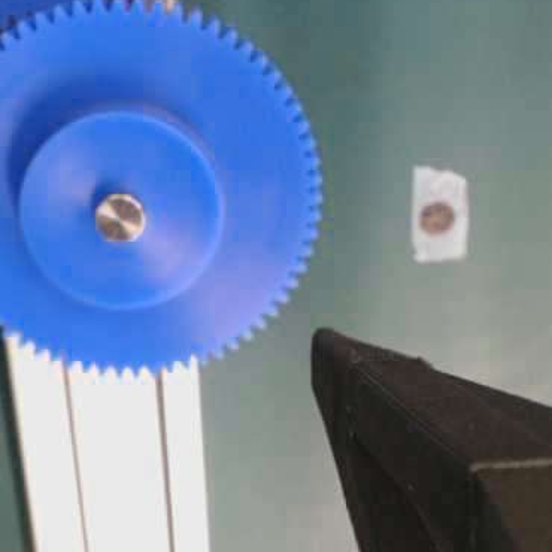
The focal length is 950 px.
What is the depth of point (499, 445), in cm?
10.5
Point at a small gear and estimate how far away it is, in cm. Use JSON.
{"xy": [124, 200], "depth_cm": 23.1}
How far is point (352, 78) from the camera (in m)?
0.300
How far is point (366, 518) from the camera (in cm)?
13.6
